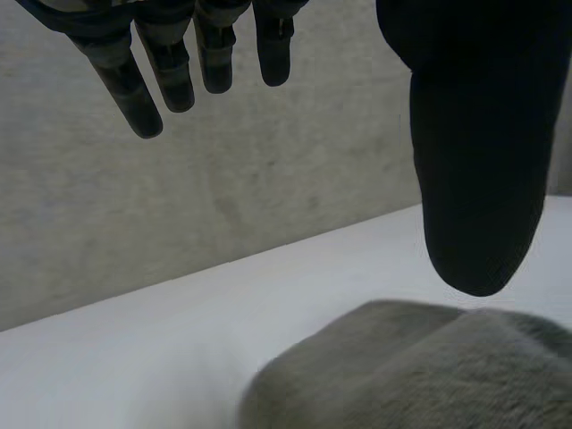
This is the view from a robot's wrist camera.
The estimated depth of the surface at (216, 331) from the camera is 442 mm.
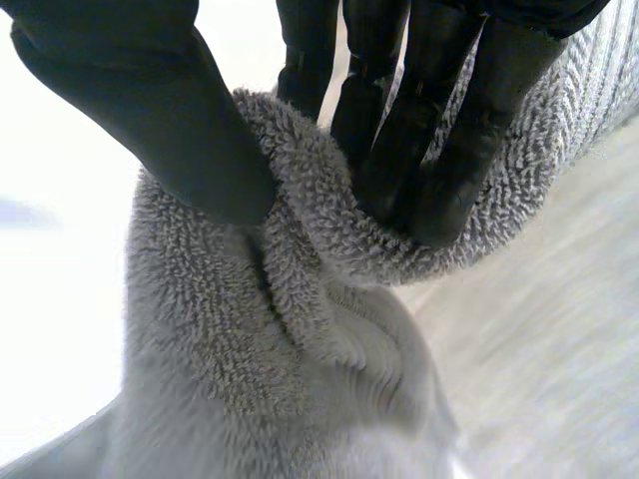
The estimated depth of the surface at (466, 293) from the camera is 630 mm.
